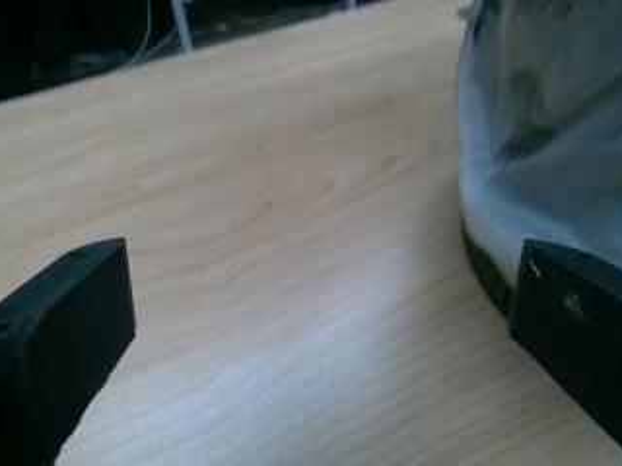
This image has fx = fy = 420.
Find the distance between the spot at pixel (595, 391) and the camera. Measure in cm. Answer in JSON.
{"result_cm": 7.3}
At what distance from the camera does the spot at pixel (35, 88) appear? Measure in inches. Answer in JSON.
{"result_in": 63.8}
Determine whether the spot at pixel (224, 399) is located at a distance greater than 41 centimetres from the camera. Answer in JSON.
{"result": false}
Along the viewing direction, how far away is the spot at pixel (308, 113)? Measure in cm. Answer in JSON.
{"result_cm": 33.2}
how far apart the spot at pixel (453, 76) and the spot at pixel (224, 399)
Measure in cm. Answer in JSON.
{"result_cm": 31.3}
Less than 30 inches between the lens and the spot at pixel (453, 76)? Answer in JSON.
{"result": true}
